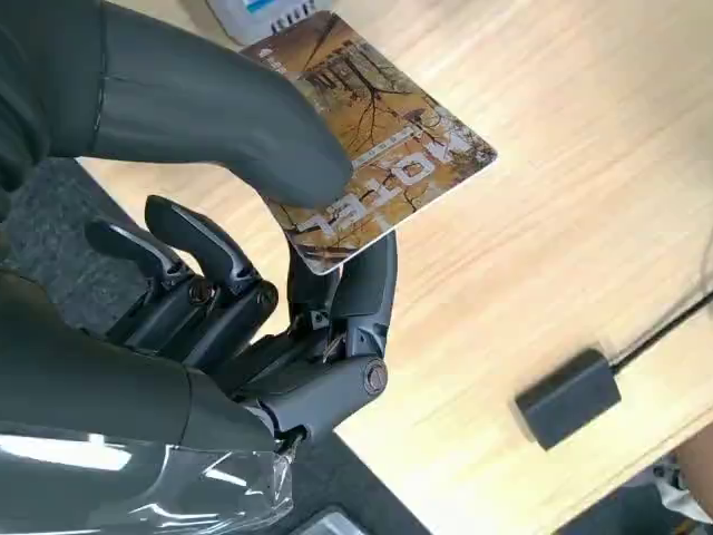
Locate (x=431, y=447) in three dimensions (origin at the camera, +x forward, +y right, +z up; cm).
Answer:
(36.1, 5.6, -13.5)

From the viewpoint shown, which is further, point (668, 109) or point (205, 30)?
point (668, 109)

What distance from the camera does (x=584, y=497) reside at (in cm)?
44.6

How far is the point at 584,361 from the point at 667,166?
0.483 ft

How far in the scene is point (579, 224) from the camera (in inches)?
12.33

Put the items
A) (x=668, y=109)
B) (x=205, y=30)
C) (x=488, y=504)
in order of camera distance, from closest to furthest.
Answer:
(x=205, y=30)
(x=668, y=109)
(x=488, y=504)

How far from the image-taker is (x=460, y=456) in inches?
14.75

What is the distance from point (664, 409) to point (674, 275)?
0.453 ft

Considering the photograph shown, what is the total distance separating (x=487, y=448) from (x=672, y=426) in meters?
0.19

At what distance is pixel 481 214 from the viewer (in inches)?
11.30

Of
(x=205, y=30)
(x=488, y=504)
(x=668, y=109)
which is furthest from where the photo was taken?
(x=488, y=504)

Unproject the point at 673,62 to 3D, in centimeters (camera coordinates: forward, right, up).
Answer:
(28.5, 18.5, 11.9)

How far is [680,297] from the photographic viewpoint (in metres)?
0.37

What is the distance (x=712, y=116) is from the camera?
310mm

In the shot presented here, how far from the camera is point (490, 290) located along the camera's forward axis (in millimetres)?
313

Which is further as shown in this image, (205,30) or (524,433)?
(524,433)

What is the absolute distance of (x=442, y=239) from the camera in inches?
11.26

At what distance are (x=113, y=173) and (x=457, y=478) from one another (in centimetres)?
33.1

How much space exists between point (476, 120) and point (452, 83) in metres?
0.03

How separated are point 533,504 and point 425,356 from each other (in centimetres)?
21.6

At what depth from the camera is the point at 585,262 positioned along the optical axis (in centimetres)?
32.9

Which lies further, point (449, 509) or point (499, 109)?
point (449, 509)

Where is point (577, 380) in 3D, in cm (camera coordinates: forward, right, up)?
(35.9, 16.3, -8.4)
